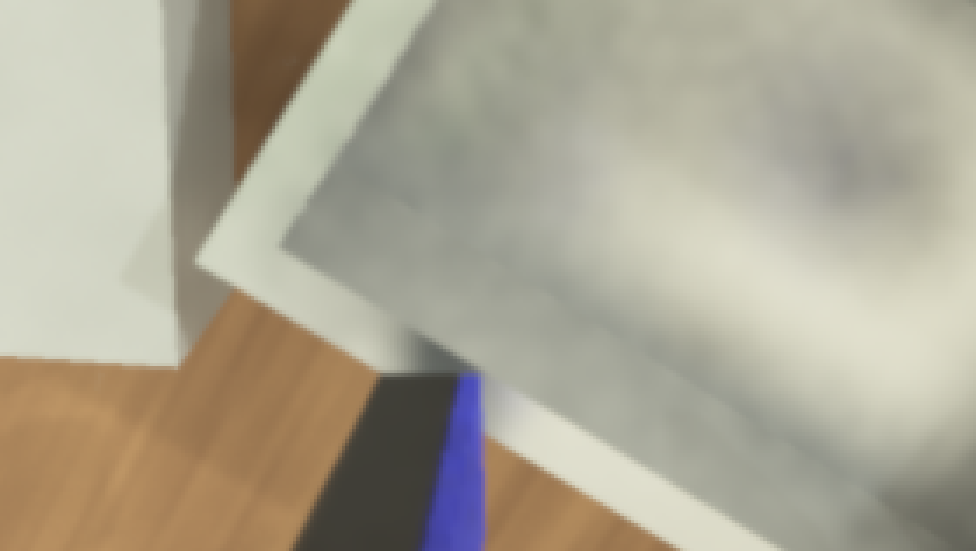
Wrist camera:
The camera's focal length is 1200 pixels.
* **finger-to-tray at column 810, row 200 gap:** 4.2 centimeters
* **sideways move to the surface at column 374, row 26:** left by 3.6 centimeters
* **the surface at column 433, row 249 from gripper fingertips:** 4.7 centimeters
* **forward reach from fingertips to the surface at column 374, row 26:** 0.8 centimeters
